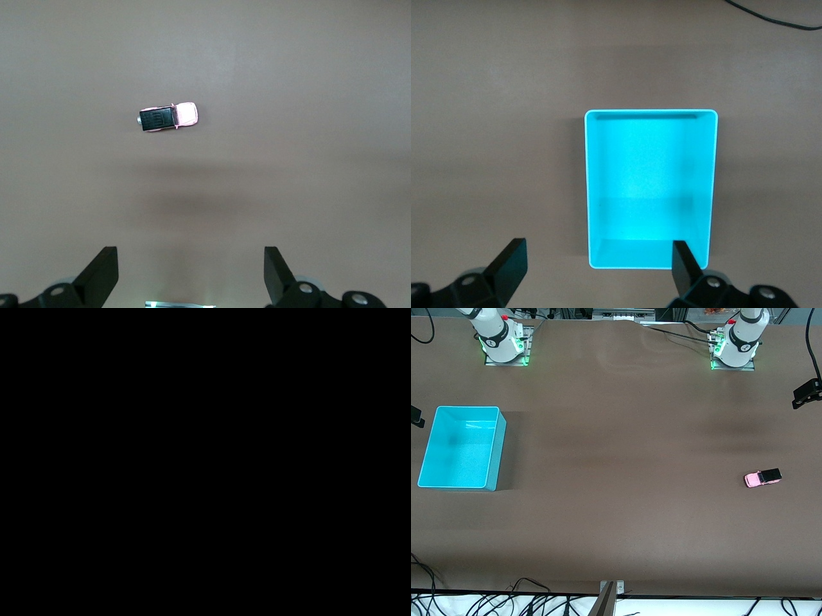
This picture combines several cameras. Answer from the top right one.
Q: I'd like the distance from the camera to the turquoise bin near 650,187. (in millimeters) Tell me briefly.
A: Somewhere near 570 millimeters.
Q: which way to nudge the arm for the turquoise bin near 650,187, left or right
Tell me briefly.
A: Right, I think.
